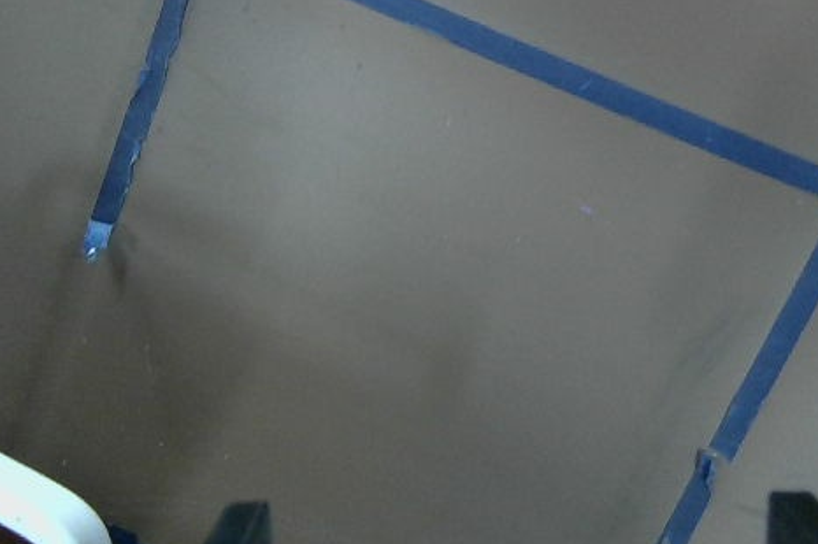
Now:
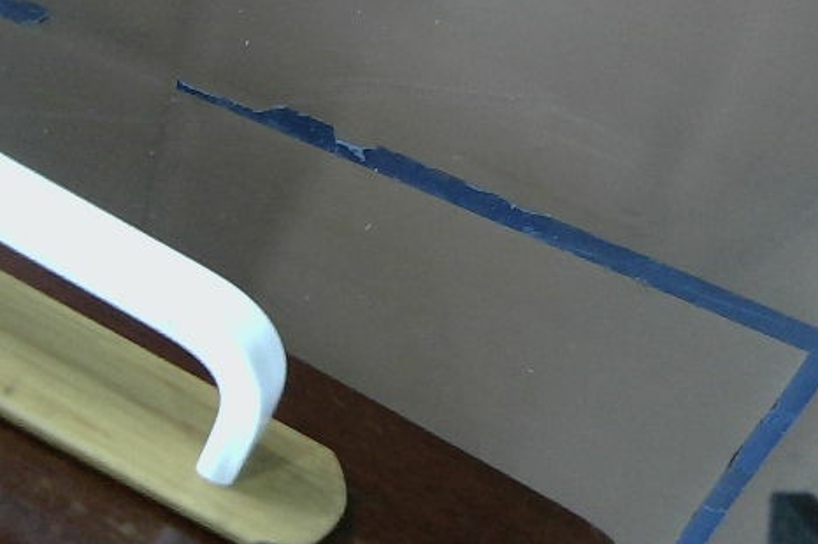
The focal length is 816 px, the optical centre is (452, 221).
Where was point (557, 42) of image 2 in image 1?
[323, 480]
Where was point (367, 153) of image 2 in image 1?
out of view
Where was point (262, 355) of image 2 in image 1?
moved
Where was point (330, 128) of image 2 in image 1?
[133, 539]
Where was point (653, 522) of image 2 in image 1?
out of view
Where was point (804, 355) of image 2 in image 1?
out of view
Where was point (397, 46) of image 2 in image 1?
[191, 475]
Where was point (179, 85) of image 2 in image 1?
hidden
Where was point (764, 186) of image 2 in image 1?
out of view
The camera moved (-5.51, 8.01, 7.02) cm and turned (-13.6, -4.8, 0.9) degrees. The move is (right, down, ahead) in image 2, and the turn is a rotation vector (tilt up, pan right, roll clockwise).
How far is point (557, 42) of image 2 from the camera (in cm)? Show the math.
In image 1: (323, 480)
Lens distortion: small
Corrected for the turn = (323, 480) rotated by (13.6, 4.8, -0.9) degrees = (399, 278)
Disparity in y = 278 − 42 = 236 px
Pixels from centre = 278 − 221 = 57 px
Depth = (focal length × move down − pixels from centre × move ahead) / disparity = (816 × 8.01 − 57 × 7.02) / 236 = (6536.16 − 400.14) / 236 = 6136.02 / 236 = 26.0 cm
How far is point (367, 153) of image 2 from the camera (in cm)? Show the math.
In image 1: out of view, so can't triangulate
Depth by eye ≈ 28.7 cm
